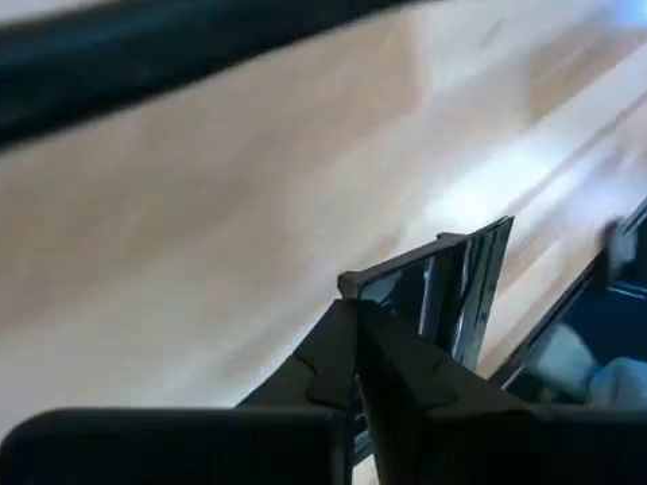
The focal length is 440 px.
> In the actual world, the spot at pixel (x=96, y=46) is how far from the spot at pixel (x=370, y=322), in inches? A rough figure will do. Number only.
3
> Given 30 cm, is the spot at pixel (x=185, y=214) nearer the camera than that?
Yes.
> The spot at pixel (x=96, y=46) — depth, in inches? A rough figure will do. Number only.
4
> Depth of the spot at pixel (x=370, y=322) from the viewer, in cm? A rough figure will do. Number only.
9
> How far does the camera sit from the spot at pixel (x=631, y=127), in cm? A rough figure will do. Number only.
32
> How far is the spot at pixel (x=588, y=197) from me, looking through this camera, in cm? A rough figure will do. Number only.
30
